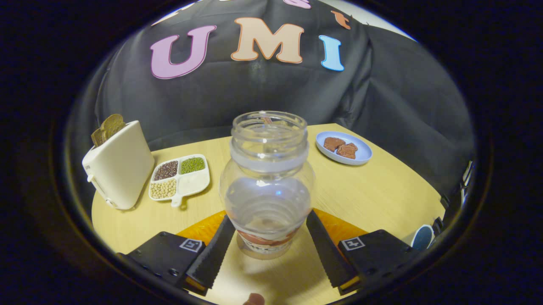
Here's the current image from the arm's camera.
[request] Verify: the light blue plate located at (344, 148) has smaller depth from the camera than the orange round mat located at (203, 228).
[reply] No.
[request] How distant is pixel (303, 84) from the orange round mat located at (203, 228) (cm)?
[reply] 71
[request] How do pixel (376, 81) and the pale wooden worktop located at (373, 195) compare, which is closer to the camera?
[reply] pale wooden worktop located at (373, 195)
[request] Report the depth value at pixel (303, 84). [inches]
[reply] 23
